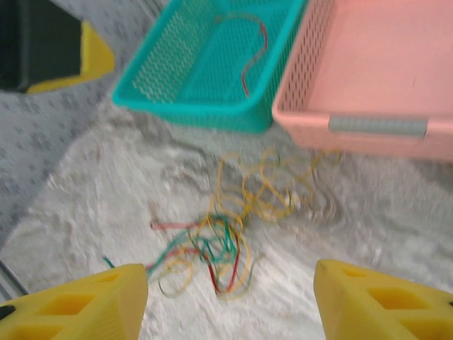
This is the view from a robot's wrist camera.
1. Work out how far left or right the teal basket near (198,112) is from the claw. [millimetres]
34 millimetres to the left
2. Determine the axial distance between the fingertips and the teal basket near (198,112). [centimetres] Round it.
25 centimetres
